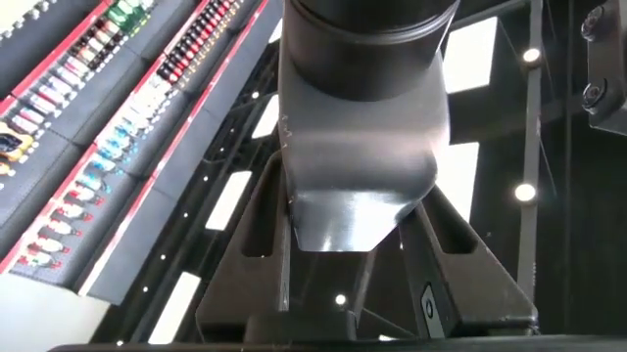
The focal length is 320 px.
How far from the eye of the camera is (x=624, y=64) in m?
0.18

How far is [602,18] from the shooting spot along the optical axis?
219mm
